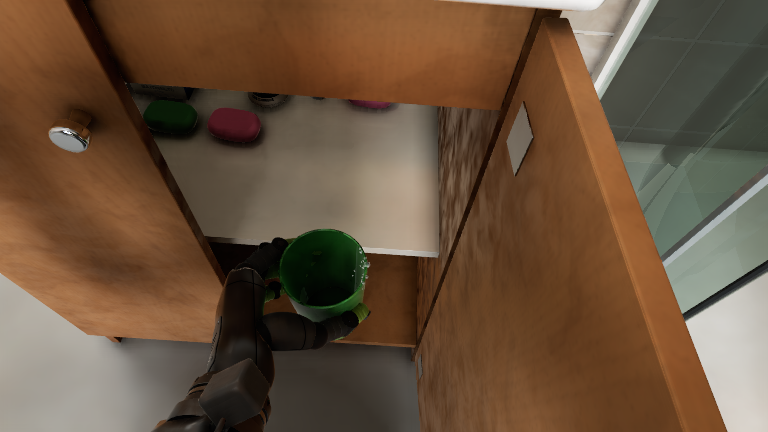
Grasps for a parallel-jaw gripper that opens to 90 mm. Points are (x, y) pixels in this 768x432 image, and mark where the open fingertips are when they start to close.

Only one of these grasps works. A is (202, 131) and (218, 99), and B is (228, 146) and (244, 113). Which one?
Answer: B

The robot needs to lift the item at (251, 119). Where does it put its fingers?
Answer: [[205, 133], [263, 136]]

